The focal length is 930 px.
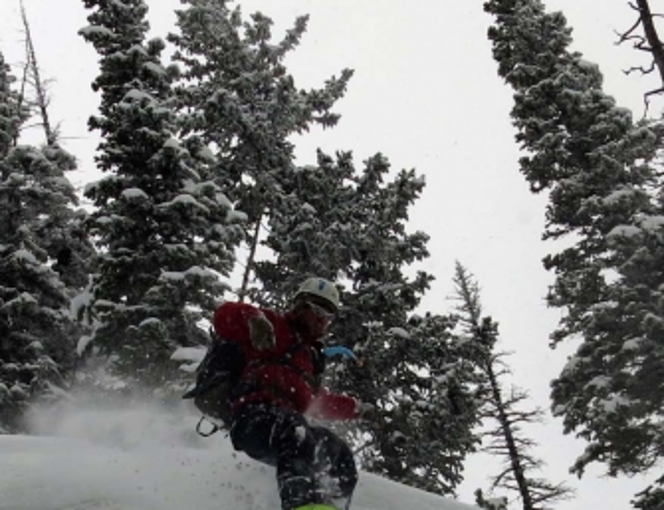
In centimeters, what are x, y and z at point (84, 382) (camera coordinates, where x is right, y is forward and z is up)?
(-624, 2262, -318)

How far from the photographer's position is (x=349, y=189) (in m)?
22.8

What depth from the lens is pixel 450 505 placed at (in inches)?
325

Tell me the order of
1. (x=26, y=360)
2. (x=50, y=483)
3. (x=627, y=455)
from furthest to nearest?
(x=26, y=360) > (x=627, y=455) > (x=50, y=483)

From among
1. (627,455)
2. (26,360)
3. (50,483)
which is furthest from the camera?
(26,360)

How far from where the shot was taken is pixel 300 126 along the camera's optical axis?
26.2 meters

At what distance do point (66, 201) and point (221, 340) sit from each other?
1976 cm

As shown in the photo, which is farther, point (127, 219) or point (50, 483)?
point (127, 219)

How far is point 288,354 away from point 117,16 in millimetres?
16021

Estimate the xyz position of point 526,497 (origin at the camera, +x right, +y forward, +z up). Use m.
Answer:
(5.70, 28.09, -7.23)

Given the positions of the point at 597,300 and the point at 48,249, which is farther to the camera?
the point at 48,249

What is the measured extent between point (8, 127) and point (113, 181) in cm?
777

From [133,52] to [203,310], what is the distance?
6.17 m

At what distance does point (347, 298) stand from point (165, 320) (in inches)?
181

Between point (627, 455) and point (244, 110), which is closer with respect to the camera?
point (627, 455)

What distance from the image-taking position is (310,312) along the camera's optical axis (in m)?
7.57

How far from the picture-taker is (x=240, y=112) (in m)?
23.6

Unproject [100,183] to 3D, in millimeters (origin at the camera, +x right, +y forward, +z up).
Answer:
(-5051, 19872, 1552)

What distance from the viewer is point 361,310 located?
71.2 ft

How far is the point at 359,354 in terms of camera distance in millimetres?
21179

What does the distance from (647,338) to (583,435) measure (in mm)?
2746

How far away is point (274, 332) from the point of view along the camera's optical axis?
7282 millimetres

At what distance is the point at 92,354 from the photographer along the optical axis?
66.7 ft
